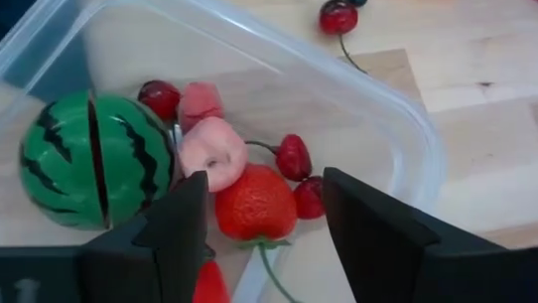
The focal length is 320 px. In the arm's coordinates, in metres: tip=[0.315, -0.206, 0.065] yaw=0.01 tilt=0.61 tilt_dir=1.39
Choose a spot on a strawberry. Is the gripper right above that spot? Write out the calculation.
Strawberry: at (255, 206)
Going straight down, the gripper lands at: (247, 189)
Gap right in the image: about 0.004 m
Gap up in the image: about -0.007 m
Image right, in the arm's axes = (cos(yaw), sin(yaw)) = (cos(0.01), sin(0.01)) = (1.000, 0.010)
Image up, in the arm's axes = (-sin(yaw), cos(yaw)) = (-0.010, 1.000)
Move = gap right * image right + gap up * image up = 0.004 * (1.000, 0.010) + (-0.007) * (-0.010, 1.000) = (0.004, -0.007) m
New position = tip + move = (0.315, -0.206) + (0.004, -0.007) = (0.319, -0.213) m
Distance to move = sqrt(0.004^2 + (-0.007)^2) = 0.008 m
Lined up (within 0.02 m)? 0.008 < 0.02, so yes
